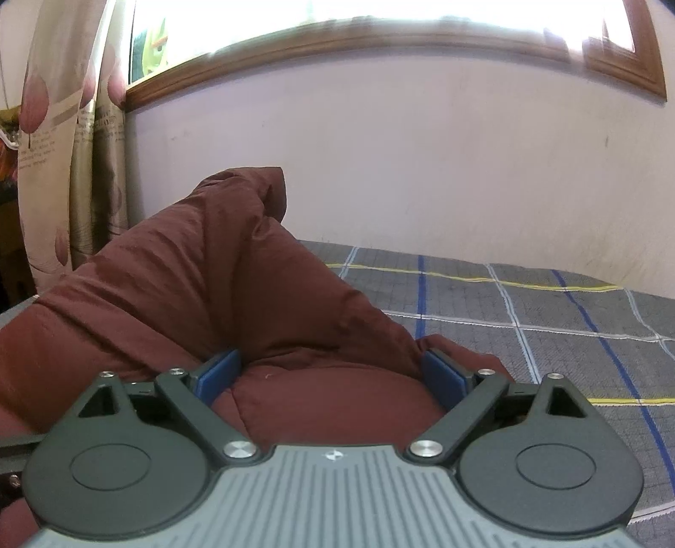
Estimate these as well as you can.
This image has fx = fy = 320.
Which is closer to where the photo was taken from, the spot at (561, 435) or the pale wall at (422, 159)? spot at (561, 435)
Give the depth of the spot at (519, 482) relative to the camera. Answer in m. 0.040
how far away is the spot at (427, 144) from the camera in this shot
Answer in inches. 17.6
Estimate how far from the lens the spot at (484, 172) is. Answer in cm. 43.1
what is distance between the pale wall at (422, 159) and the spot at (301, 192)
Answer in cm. 21.1
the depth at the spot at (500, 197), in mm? 435
